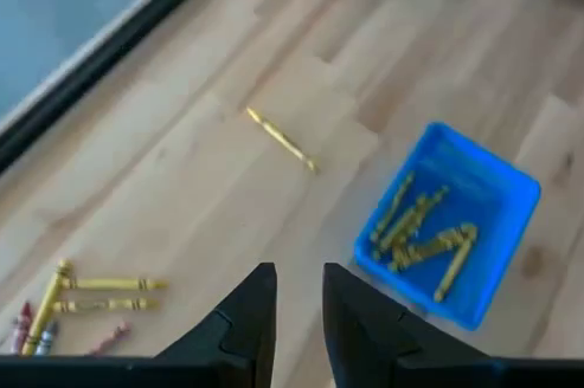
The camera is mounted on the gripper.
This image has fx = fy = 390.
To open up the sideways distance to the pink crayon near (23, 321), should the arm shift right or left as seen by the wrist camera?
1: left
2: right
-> 2
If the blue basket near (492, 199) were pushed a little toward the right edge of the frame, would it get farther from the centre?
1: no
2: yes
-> 2
